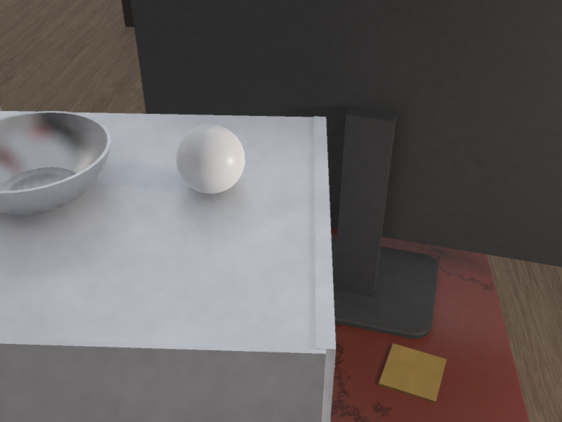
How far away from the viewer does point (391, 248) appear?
0.949 meters

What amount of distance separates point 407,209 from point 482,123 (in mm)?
149

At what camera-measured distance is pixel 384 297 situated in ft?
2.833

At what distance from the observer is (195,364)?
1.305 feet

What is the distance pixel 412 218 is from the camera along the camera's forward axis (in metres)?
0.804

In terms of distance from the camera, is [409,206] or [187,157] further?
[409,206]

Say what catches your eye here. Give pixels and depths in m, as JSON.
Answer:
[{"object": "ball", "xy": [210, 159], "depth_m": 0.491}, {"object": "tile", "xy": [413, 373], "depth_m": 0.765}, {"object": "monitor", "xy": [397, 121], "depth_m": 0.733}]

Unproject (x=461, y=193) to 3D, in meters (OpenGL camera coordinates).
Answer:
(0.219, 0.022, -0.764)

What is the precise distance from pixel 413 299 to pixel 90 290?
1.750ft

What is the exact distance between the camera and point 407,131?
29.02 inches

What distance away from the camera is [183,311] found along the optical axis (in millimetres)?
416

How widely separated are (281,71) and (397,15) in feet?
0.489

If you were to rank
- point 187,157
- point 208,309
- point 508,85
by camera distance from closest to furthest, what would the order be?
point 208,309 → point 187,157 → point 508,85

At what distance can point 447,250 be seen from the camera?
3.152 feet

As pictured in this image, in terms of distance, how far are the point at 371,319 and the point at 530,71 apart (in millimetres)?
365

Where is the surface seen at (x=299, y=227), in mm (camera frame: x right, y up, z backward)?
(15, -13, -491)

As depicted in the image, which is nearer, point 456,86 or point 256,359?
point 256,359

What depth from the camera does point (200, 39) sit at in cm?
74.2
